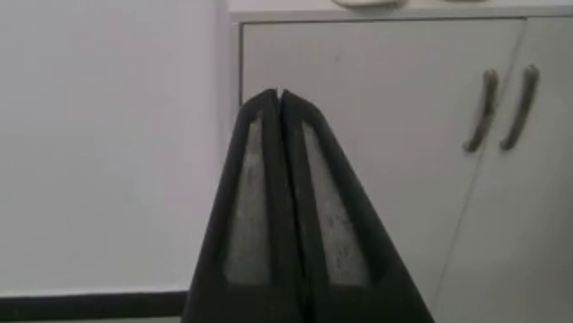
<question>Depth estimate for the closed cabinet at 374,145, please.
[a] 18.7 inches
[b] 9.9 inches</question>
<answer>[a]</answer>
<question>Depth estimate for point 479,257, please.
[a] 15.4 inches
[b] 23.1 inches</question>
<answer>[b]</answer>
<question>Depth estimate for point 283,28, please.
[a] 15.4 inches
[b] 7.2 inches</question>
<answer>[a]</answer>
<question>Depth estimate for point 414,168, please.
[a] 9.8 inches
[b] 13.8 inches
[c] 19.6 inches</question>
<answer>[c]</answer>
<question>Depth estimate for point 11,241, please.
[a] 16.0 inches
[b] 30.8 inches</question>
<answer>[b]</answer>
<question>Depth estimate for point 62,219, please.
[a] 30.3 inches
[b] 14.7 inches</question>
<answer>[a]</answer>
